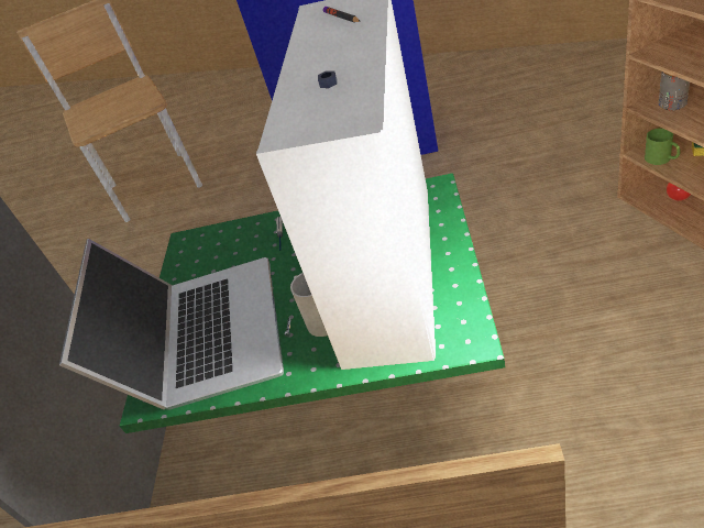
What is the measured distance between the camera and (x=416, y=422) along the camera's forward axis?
1888mm

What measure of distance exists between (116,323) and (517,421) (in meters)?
1.154

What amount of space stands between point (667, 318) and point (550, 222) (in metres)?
0.576

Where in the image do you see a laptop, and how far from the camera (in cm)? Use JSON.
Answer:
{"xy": [172, 330], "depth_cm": 130.2}

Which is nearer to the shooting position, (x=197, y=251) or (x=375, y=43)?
(x=375, y=43)

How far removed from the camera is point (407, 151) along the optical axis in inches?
43.16

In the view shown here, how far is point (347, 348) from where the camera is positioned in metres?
1.099

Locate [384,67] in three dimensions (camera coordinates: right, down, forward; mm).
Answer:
(47, -286, 928)

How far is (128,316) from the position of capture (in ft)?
4.049

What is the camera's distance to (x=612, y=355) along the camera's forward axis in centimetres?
189.8

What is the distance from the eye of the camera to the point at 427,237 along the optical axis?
1.280 m

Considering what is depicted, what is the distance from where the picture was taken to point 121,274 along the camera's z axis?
4.262 feet

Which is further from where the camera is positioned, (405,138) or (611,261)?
(611,261)

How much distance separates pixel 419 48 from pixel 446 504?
2.146m

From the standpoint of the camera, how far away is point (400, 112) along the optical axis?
106.9cm

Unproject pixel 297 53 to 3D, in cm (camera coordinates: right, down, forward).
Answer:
(-8.8, -34.2, 103.5)

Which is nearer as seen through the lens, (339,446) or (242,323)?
(242,323)

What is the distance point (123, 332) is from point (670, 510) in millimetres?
1338
